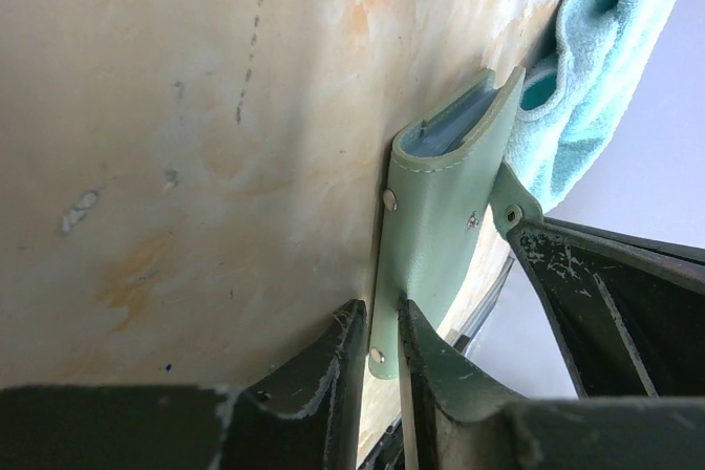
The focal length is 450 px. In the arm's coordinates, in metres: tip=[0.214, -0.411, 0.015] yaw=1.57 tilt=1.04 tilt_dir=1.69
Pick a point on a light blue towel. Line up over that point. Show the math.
Light blue towel: pixel (578, 89)
Spot straight below the gripper: (360, 300)
Offset right in the image: about 0.152 m
Offset up in the image: about 0.021 m
Image right, in the arm's axes = (cos(yaw), sin(yaw)) = (cos(1.57), sin(1.57)) = (0.001, 1.000)
Image up, in the arm's axes = (-sin(yaw), cos(yaw)) = (-1.000, 0.001)
Move = offset right * image right + offset up * image up = 0.152 * (0.001, 1.000) + 0.021 * (-1.000, 0.001) = (-0.021, 0.152) m
Goal = tip + move = (0.214, -0.411) + (-0.021, 0.152) = (0.193, -0.259) m
Distance to move = sqrt((-0.021)^2 + 0.152^2) = 0.153 m
Lined up before moving (within 0.02 m)? 0.153 >= 0.02, so no
